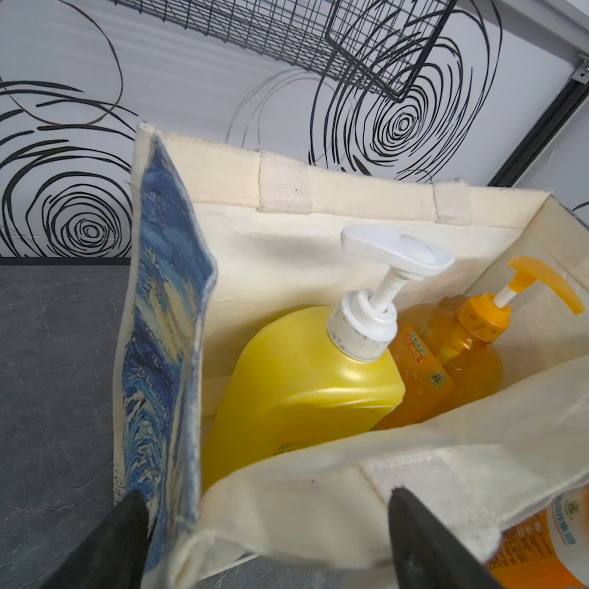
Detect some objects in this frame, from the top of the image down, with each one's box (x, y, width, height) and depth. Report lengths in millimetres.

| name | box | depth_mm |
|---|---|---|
| black wire mesh rack | [113, 0, 344, 100] | 448 |
| yellow pump bottle | [202, 225, 251, 265] | 190 |
| yellow pump bottle | [376, 256, 208, 173] | 300 |
| orange bottle yellow cap | [457, 256, 127, 86] | 269 |

